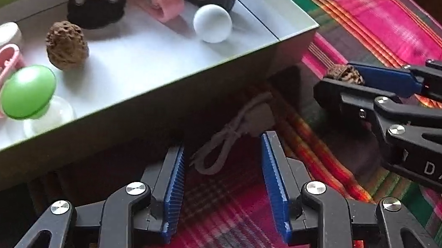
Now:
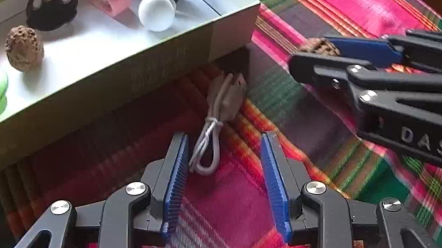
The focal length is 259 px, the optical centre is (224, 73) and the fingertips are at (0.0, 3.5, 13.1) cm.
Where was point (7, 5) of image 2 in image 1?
out of view
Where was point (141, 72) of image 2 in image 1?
[207, 85]
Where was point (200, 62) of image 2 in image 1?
[257, 79]
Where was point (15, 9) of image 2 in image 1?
[53, 1]
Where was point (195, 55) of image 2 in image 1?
[256, 72]
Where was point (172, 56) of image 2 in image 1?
[238, 72]
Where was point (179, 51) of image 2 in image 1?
[244, 68]
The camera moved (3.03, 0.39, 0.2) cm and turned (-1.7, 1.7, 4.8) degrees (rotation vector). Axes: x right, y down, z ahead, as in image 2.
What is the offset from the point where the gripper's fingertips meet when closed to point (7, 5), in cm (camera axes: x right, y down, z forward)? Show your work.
In image 1: out of view, so can't triangulate
Depth ≈ 16.0 cm
Right of the camera ≈ -18.9 cm
Down from the camera ≈ -6.0 cm
From the fingertips = (right, down, depth) − fingertips = (-18.9, -6.0, 16.0) − (0.0, 3.5, 13.1) = (-18.9, -9.5, 2.9) cm
Would closing now pinch that exact spot? no
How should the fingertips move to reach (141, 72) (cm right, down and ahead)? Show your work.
In image 1: (207, 85)
Lens distortion: small
With the camera's turn undone = (207, 85) rotated by (1.7, -1.7, -4.8) degrees = (200, 79)
Shift in x = 200 − 141 = 59 px
Pixels from centre = 200 − 224 = -24 px
Depth = (focal length × move right − pixels from centre × move ahead) ÷ shift = (259 × 3.03 − (-24) × 0.2) ÷ 59 = (784.77 − (-4.8)) ÷ 59 = 789.57 ÷ 59 = 13.4 cm
Right of the camera ≈ -4.5 cm
Down from the camera ≈ -0.1 cm
From the fingertips = (right, down, depth) − fingertips = (-4.5, -0.1, 13.4) − (0.0, 3.5, 13.1) = (-4.5, -3.6, 0.3) cm
Would closing now pinch that exact spot? no
